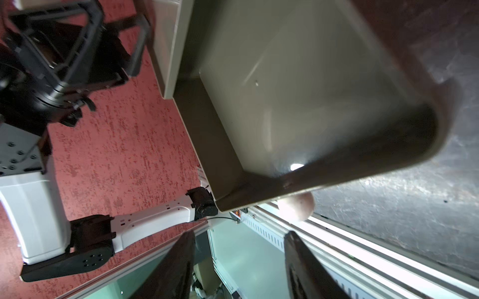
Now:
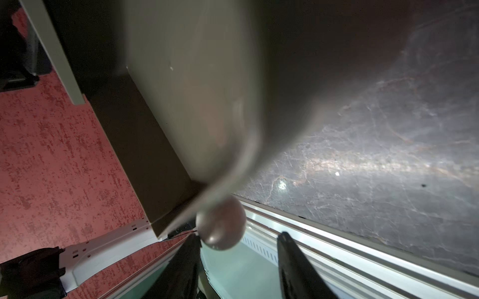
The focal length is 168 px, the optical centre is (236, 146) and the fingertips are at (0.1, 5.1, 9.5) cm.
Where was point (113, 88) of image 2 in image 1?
[191, 90]
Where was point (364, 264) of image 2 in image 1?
[380, 263]
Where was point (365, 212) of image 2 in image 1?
[388, 218]
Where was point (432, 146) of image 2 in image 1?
[457, 170]
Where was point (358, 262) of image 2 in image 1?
[374, 261]
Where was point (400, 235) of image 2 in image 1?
[419, 241]
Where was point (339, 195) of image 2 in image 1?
[365, 201]
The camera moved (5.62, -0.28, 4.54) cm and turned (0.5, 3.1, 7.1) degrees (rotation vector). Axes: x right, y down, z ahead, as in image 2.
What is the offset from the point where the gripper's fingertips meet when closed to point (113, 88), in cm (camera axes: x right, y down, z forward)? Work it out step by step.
Match in image 1: (191, 90)
Lens distortion: small
Without the rotation = (191, 90) rotated by (-0.5, -3.1, -7.1) degrees = (175, 97)
Parallax in x = 175 - 113 = 62 px
Pixels from centre = 175 - 236 = -61 px
Depth = (focal length * move right - pixels from centre * move ahead) / parallax = (168 * 5.62 - (-61) * 4.54) / 62 = (944.16 - (-276.94)) / 62 = 1221.1 / 62 = 19.7 cm
Right of the camera ~ -14.4 cm
Down from the camera ~ -6.3 cm
From the fingertips = (right, down, depth) - fingertips = (-14.4, -6.3, 19.7) - (0.1, 5.1, 9.5) = (-14.5, -11.4, 10.2) cm
Between the fingers? no
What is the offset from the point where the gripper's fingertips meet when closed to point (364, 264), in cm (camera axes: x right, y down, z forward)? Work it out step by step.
Match in image 1: (380, 263)
Lens distortion: small
Without the rotation = (380, 263) rotated by (-0.5, -3.1, -7.1) degrees = (378, 242)
Parallax in y = 242 - 264 = -22 px
Pixels from centre = 242 - 146 = 96 px
Depth = (focal length * move down - pixels from centre * move ahead) / parallax = (168 * (-0.28) - 96 * 4.54) / (-22) = (-47.04 - 435.84) / (-22) = -482.88 / (-22) = 21.9 cm
Right of the camera ~ 16.7 cm
Down from the camera ~ 14.5 cm
From the fingertips = (right, down, depth) - fingertips = (16.7, 14.5, 21.9) - (0.1, 5.1, 9.5) = (16.6, 9.4, 12.4) cm
Between the fingers? no
